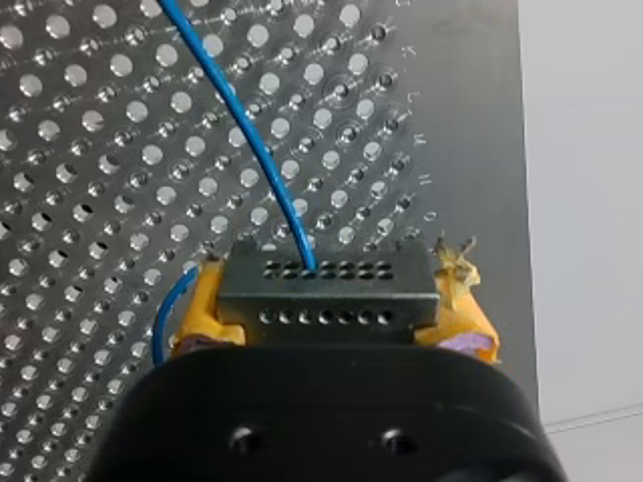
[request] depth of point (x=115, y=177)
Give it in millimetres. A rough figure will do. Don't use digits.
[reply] Three hundred five millimetres
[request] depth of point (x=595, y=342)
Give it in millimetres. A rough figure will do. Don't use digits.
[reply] Six hundred thirty-seven millimetres
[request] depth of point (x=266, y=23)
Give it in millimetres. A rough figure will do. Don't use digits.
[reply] Two hundred eighty-six millimetres
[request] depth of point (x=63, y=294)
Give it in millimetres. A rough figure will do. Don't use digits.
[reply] Three hundred ten millimetres
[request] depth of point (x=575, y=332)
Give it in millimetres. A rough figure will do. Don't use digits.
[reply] Six hundred twenty-nine millimetres
